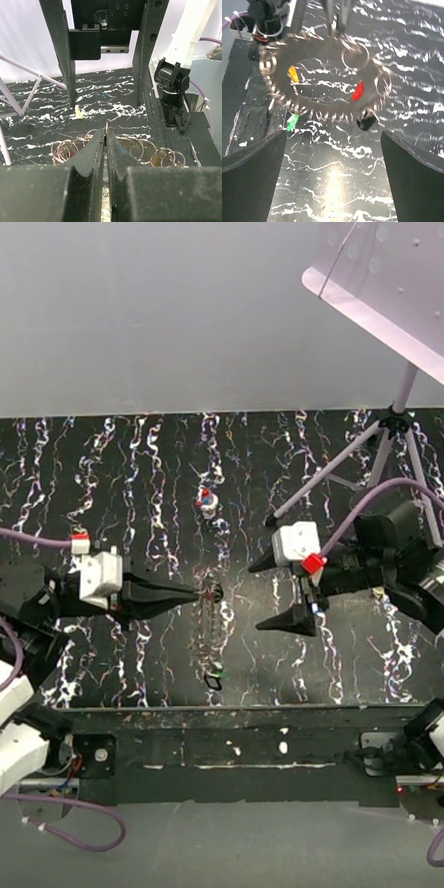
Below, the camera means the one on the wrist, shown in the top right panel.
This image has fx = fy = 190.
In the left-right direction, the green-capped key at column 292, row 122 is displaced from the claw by 9 cm left.
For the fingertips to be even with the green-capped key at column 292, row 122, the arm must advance 16 cm.
